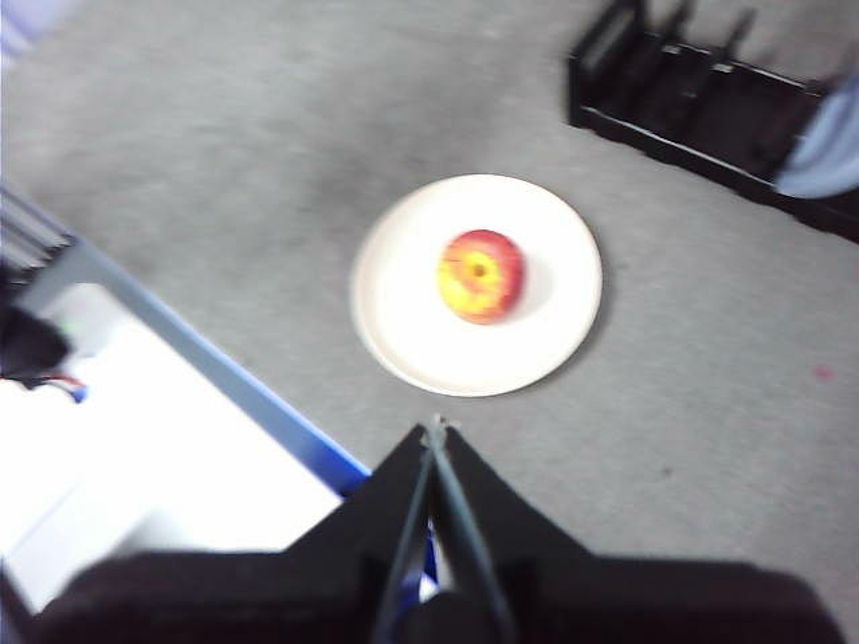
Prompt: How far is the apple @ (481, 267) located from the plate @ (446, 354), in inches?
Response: They're about 3.2in apart.

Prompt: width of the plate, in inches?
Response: It measures about 8.0in.

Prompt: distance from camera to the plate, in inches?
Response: The camera is 19.3in from the plate.

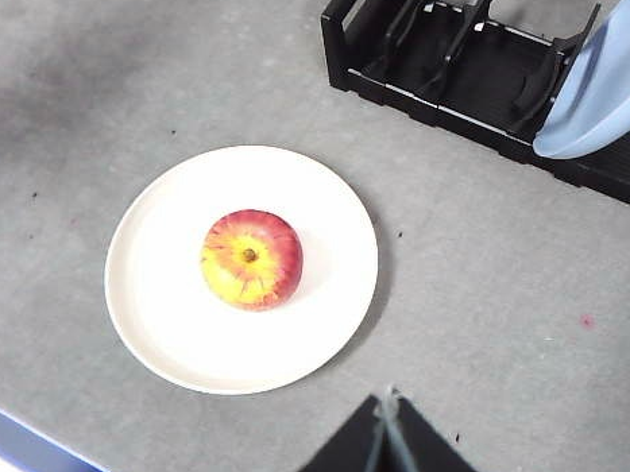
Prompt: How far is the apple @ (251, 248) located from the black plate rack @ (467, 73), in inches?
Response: They're about 10.3in apart.

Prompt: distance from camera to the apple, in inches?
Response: The camera is 16.3in from the apple.

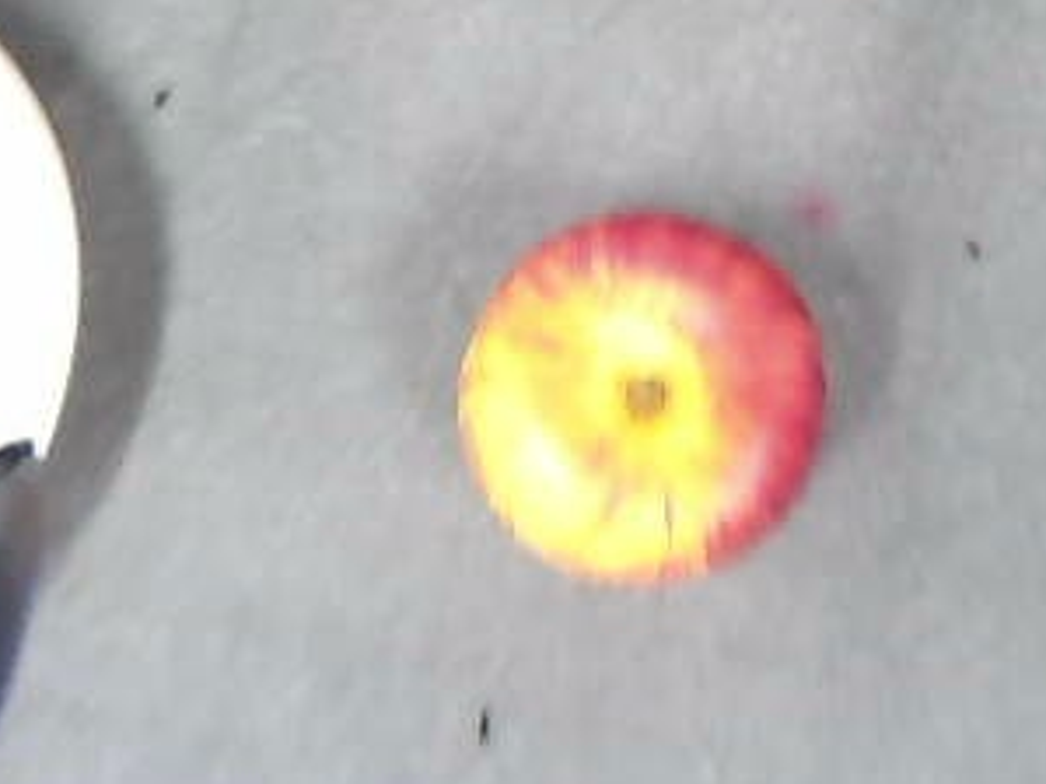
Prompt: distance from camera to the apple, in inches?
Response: The camera is 11.5in from the apple.

